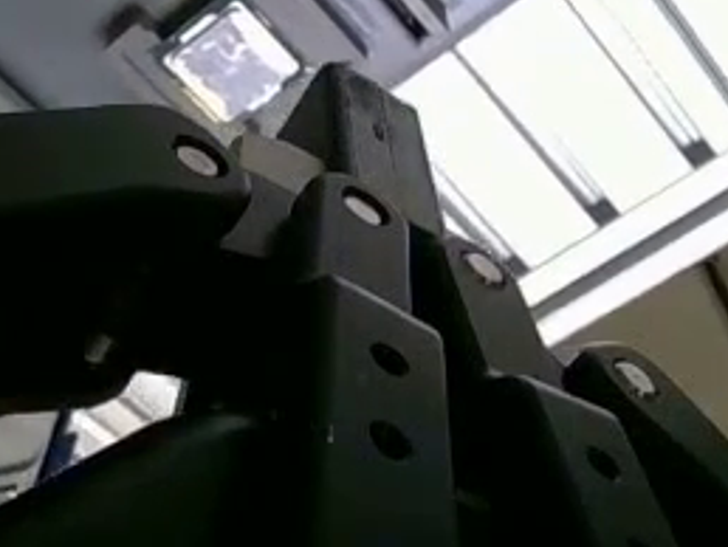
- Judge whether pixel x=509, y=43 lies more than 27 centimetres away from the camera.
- Yes
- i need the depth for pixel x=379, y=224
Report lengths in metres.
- Approximately 0.118 metres
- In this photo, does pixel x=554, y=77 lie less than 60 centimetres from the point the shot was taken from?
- Yes
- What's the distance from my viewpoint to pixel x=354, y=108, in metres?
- Approximately 0.143 metres
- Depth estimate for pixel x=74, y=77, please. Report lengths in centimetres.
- Approximately 35.9 centimetres
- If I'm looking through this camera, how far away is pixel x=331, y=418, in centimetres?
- Approximately 8.3 centimetres
